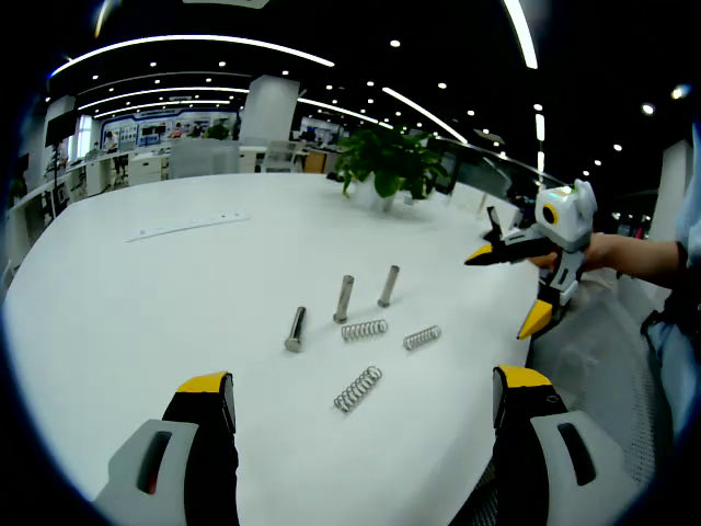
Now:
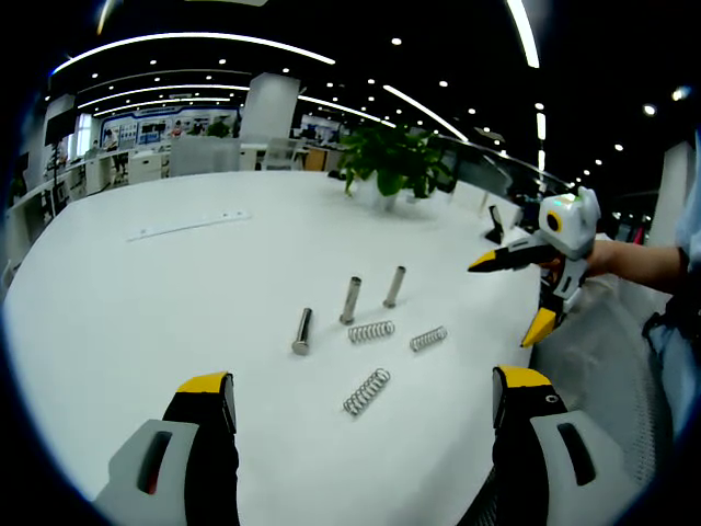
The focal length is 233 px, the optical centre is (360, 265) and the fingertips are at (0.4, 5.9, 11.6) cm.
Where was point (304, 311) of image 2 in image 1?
[298, 309]
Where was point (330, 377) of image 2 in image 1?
[322, 374]
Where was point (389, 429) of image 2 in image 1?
[380, 426]
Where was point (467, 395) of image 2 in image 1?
[463, 393]
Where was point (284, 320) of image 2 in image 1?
[278, 318]
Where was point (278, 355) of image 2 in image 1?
[272, 352]
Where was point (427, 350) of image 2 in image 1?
[421, 348]
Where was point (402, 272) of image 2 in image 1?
[396, 271]
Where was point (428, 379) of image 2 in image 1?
[422, 377]
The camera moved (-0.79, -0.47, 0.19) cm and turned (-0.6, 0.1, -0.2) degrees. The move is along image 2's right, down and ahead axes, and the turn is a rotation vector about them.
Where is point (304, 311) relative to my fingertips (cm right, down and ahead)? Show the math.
Same point in image 1: (298, 309)
Lens distortion: small
With the camera's turn undone = (298, 309) rotated by (0.6, -0.1, 0.2) degrees = (298, 306)
Shift in x = 298 - 304 = -6 px, too small to triangulate
Estimated depth ~ 25.2 cm
Right of the camera ~ -6.2 cm
Down from the camera ~ 5.1 cm
From the fingertips = (right, down, depth) - fingertips = (-6.2, 5.1, 25.2) - (0.4, 5.9, 11.6) = (-6.6, -0.8, 13.6) cm
If I closed now, would that point be between the fingertips? no
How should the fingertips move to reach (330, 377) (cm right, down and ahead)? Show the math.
Same point in image 1: (322, 374)
Lens distortion: small
With the camera's turn undone = (322, 374) rotated by (0.6, -0.1, 0.2) degrees = (321, 371)
Shift in x = 321 - 330 = -9 px, too small to triangulate
Estimated depth ~ 19.7 cm
Right of the camera ~ -2.8 cm
Down from the camera ~ 10.4 cm
From the fingertips = (right, down, depth) - fingertips = (-2.8, 10.4, 19.7) - (0.4, 5.9, 11.6) = (-3.2, 4.5, 8.1) cm
If I closed now, would that point be between the fingertips? no
